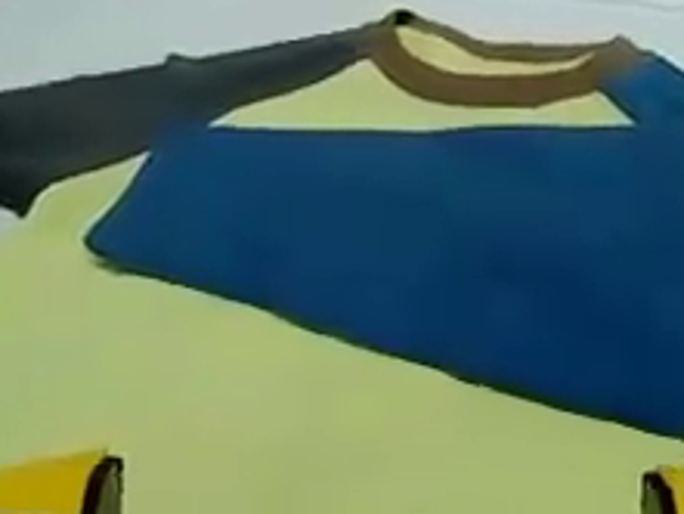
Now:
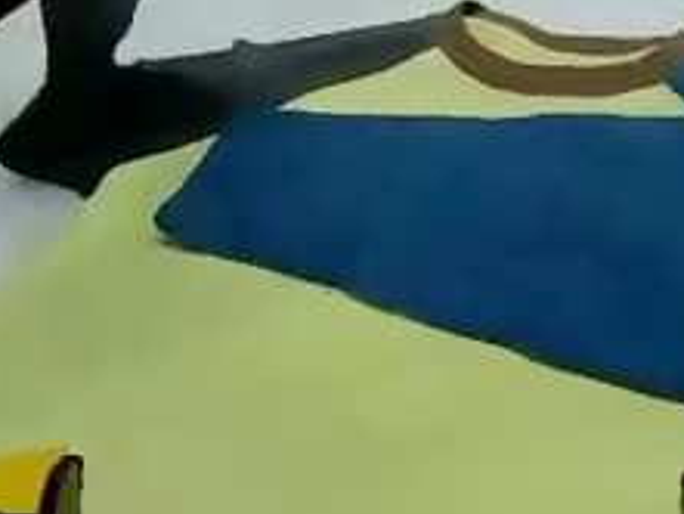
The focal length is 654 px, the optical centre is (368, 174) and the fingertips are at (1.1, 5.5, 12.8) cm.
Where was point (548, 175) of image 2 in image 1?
[479, 188]
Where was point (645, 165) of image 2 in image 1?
[578, 177]
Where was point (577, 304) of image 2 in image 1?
[508, 322]
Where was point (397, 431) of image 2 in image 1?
[329, 452]
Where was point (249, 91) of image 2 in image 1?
[181, 106]
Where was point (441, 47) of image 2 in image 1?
[371, 59]
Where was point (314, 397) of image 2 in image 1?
[246, 418]
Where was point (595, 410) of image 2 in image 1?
[528, 428]
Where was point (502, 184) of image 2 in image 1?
[433, 198]
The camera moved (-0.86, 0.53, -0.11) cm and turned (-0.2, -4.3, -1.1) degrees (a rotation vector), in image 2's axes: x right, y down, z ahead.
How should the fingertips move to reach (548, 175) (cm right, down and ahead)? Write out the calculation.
Match in image 1: (479, 188)
Lens distortion: too large to triangulate
Depth ≈ 24.2 cm
Right of the camera = (x − centre x) × depth / focal length = (548 − 368) × 24.2 / 654 = 6.7 cm
Down from the camera = (y − centre y) × depth / focal length = (175 − 174) × 24.2 / 654 = 0.0 cm
Offset = (right, down, depth) − fingertips = (6.7, 0.0, 24.2) − (1.1, 5.5, 12.8) = (5.6, -5.5, 11.4) cm
Between the fingers? no
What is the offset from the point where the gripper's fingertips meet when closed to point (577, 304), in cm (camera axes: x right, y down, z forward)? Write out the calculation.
Match in image 1: (508, 322)
Lens distortion: too large to triangulate
Depth ≈ 19.6 cm
Right of the camera ≈ 6.6 cm
Down from the camera ≈ 4.1 cm
Offset = (right, down, depth) − fingertips = (6.6, 4.1, 19.6) − (1.1, 5.5, 12.8) = (5.5, -1.4, 6.8) cm
Between the fingers? no
